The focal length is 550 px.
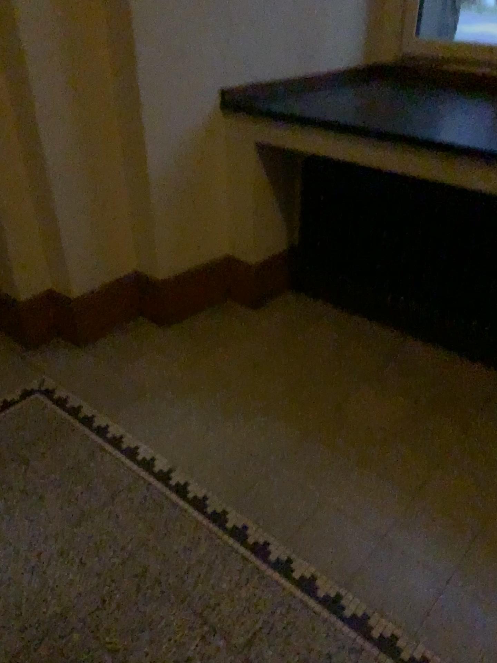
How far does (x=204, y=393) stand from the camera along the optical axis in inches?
83.4

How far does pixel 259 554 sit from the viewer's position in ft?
5.03

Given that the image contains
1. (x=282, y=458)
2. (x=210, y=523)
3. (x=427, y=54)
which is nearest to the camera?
(x=210, y=523)

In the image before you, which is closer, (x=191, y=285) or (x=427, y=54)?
(x=191, y=285)

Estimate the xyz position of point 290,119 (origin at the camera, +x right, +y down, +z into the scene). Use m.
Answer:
(0.18, -0.86, 2.32)

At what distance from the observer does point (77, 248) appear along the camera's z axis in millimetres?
2270

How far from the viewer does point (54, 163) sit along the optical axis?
204 centimetres

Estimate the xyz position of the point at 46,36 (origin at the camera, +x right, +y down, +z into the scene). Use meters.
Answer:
(-0.67, -0.96, 1.85)

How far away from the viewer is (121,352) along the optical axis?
2355mm

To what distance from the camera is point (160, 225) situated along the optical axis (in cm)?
238

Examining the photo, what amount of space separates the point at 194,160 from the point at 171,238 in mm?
345

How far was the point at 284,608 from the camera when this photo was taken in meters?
1.39

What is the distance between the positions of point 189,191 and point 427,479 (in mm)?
1470

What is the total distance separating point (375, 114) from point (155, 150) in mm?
1155

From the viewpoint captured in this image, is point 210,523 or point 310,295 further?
point 310,295

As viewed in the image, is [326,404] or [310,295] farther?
[310,295]

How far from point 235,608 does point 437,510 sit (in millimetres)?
675

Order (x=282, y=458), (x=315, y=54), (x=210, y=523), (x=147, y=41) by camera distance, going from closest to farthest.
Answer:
1. (x=210, y=523)
2. (x=282, y=458)
3. (x=147, y=41)
4. (x=315, y=54)

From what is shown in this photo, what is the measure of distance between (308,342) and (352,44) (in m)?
1.47

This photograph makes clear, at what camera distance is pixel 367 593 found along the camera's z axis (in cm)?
143

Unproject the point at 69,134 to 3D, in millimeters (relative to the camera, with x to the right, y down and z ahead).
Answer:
(-659, -704, 2053)

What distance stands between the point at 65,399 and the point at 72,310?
44 cm

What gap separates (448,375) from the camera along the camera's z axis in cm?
221
